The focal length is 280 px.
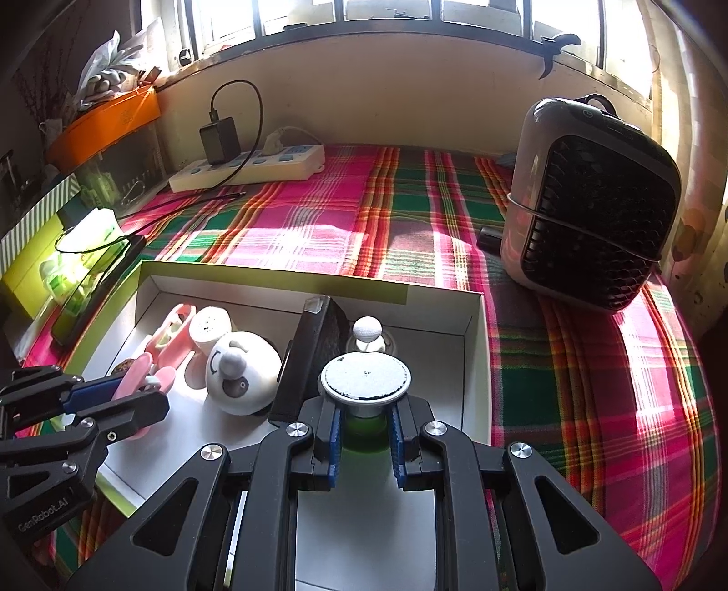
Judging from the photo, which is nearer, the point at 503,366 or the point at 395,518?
the point at 395,518

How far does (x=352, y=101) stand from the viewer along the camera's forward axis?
0.347 meters

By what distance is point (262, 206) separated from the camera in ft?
0.885

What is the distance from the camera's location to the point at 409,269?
7.65 inches

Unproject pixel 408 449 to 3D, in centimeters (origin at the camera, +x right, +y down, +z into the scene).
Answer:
(1.4, 4.2, 7.3)

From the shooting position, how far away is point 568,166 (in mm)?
103

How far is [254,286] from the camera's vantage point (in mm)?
159

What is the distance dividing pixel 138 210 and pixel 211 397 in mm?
430

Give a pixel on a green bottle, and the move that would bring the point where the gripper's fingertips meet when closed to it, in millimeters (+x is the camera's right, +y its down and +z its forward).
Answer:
[366, 428], offset (1, 10, -30)

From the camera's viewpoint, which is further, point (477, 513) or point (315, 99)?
point (315, 99)

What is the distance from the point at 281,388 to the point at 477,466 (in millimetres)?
82

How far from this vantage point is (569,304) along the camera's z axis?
0.161 meters

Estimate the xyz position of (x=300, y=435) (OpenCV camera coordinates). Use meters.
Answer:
(-0.018, 0.039, 0.076)

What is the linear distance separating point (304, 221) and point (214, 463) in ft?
0.716

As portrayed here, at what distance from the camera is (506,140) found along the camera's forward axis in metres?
0.336

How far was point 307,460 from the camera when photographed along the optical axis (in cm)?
7.1

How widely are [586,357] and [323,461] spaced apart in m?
0.170

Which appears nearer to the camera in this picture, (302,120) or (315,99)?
(315,99)
